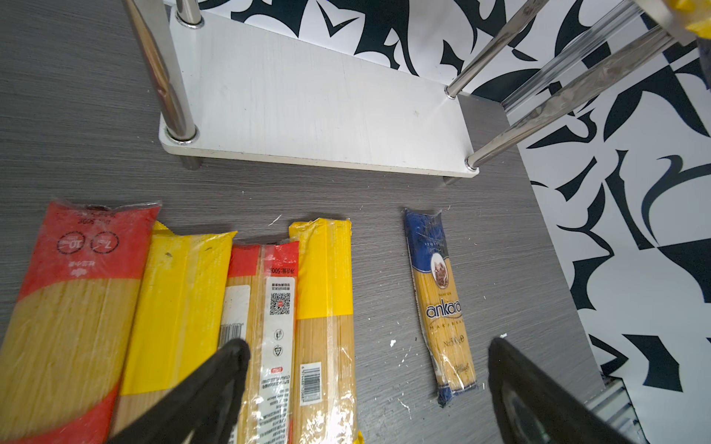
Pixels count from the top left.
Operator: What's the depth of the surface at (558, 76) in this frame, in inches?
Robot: 26.6 in
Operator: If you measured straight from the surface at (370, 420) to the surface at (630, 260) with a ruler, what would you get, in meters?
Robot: 0.653 m
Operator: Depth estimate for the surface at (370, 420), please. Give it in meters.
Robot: 0.322 m
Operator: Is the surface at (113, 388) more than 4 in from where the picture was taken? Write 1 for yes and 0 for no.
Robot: 1
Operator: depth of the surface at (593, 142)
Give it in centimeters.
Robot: 61.2 cm
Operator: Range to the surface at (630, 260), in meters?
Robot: 0.554 m
